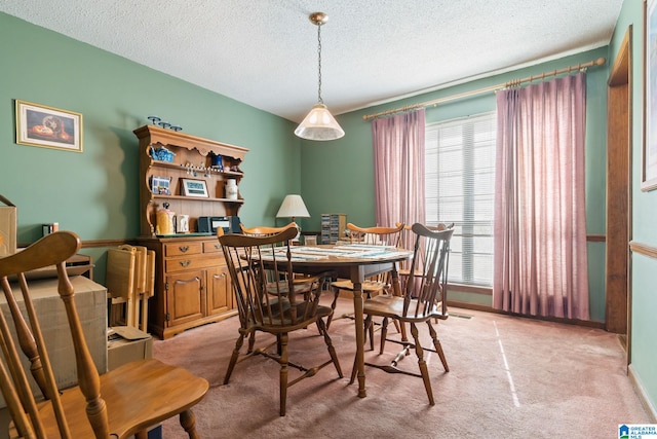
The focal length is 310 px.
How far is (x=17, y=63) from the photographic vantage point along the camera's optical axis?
2.42 m

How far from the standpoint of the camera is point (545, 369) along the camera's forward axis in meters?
2.10

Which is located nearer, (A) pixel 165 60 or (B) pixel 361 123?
(A) pixel 165 60

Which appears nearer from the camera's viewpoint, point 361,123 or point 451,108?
point 451,108

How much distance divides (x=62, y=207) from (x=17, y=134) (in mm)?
613

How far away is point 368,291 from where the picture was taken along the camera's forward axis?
2773 mm

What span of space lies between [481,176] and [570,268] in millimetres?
1232

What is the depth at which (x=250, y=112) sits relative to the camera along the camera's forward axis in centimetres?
424

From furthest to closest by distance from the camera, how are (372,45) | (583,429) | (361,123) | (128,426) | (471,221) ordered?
1. (361,123)
2. (471,221)
3. (372,45)
4. (583,429)
5. (128,426)

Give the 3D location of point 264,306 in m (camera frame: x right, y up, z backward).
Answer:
(-0.41, -0.55, -2.00)

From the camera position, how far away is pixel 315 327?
2.98m

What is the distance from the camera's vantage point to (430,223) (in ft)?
12.5

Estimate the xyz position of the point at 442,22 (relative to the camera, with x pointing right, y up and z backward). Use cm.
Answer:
(91, 157, -250)

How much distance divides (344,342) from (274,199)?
2.58 metres

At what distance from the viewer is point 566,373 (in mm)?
2035

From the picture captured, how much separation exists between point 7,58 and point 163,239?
1.74m

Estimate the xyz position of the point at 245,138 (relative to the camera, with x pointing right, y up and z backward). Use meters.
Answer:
(-1.10, 1.08, -4.18)

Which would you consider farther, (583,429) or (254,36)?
(254,36)

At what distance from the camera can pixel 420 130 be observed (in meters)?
3.78

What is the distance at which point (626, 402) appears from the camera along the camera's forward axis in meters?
1.70

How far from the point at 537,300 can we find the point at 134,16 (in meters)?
4.32

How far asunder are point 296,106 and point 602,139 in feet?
11.0

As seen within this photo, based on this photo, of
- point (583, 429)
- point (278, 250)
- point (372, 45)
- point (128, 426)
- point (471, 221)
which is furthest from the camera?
point (471, 221)
